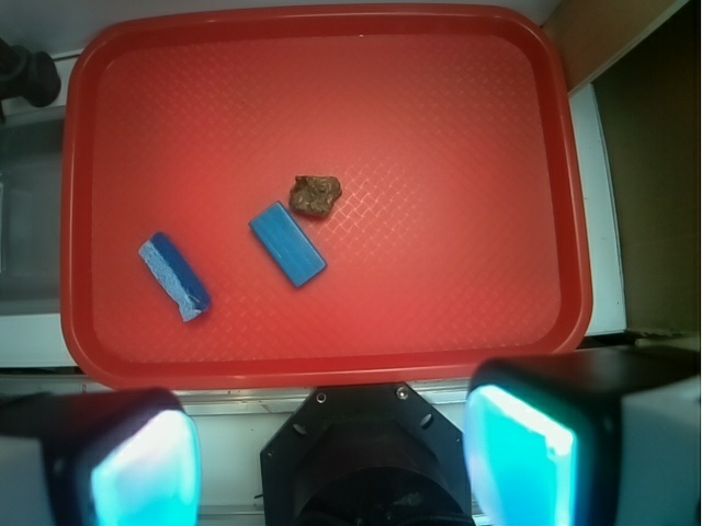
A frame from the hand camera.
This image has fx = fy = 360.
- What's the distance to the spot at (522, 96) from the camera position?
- approx. 28.7 cm
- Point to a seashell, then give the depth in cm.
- I don't see a seashell.
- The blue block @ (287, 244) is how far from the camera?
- approx. 26.4 cm
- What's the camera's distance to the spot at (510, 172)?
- approx. 28.2 cm
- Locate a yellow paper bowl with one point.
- There isn't a yellow paper bowl in this view.
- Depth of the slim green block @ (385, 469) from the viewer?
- I can't see the slim green block here.
